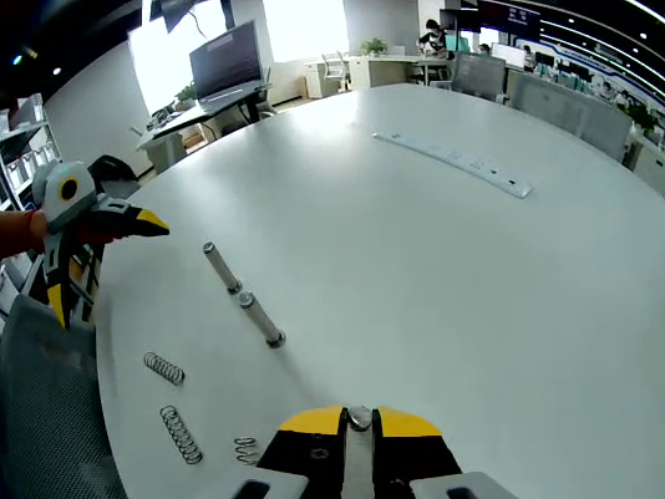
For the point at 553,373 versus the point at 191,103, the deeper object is the point at 191,103.
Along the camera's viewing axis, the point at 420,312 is 0.198 m out.
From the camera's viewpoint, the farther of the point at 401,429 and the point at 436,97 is the point at 436,97.
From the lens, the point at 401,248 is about 0.251 m away.
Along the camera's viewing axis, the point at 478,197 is 0.296 m out.
